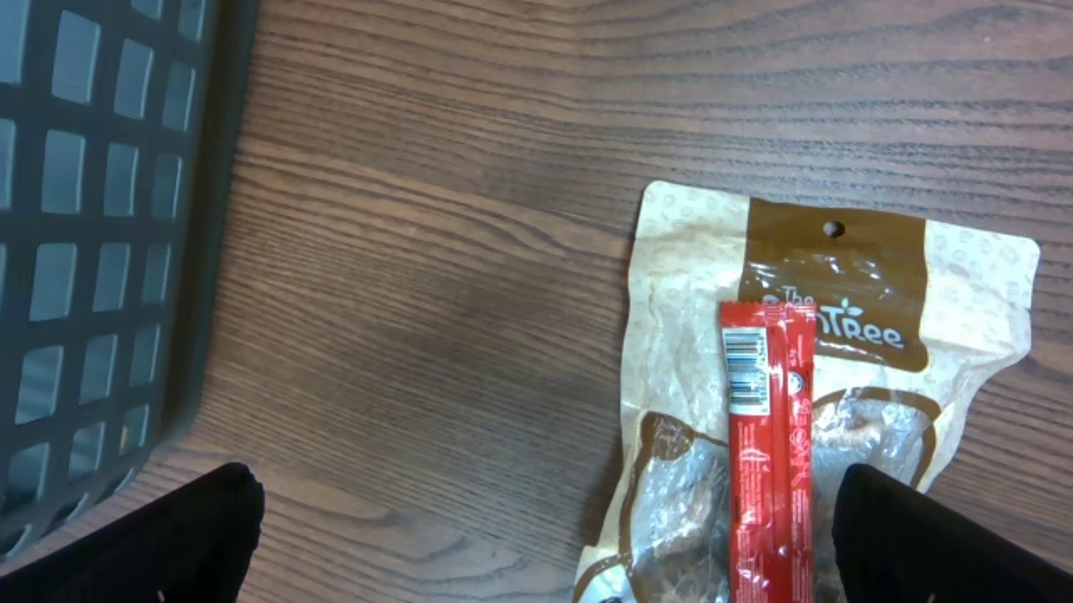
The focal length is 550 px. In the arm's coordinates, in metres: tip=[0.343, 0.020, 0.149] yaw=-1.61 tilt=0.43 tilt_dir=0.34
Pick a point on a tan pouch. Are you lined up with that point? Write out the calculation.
Tan pouch: pixel (917, 283)
Going straight down, the gripper lands at: (593, 357)
Gap right in the image ≈ 0.128 m
Gap up in the image ≈ 0.036 m
Image right, in the arm's axes = (cos(yaw), sin(yaw)) = (cos(-1.61), sin(-1.61)) = (-0.039, -0.999)
Image up, in the arm's axes = (-sin(yaw), cos(yaw)) = (0.999, -0.039)
Move = gap right × image right + gap up × image up = 0.128 × (-0.039, -0.999) + 0.036 × (0.999, -0.039) = (0.031, -0.129) m
New position = tip + move = (0.343, 0.020) + (0.031, -0.129) = (0.374, -0.109) m
Length of the move = √(0.031² + (-0.129)²) = 0.133 m
Lined up (within 0.02 m)? 0.133 ≥ 0.02, so no
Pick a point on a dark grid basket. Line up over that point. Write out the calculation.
Dark grid basket: pixel (121, 67)
Going straight down, the gripper lands at: (593, 357)
Gap right in the image ≈ -0.157 m
Gap up in the image ≈ 0.108 m
Image right, in the arm's axes = (cos(yaw), sin(yaw)) = (cos(-1.61), sin(-1.61)) = (-0.039, -0.999)
Image up, in the arm's axes = (-sin(yaw), cos(yaw)) = (0.999, -0.039)
Move = gap right × image right + gap up × image up = -0.157 × (-0.039, -0.999) + 0.108 × (0.999, -0.039) = (0.114, 0.153) m
New position = tip + move = (0.343, 0.020) + (0.114, 0.153) = (0.457, 0.173) m
Length of the move = √(0.114² + 0.153²) = 0.191 m
Lined up before moving (within 0.02 m)? 0.191 ≥ 0.02, so no
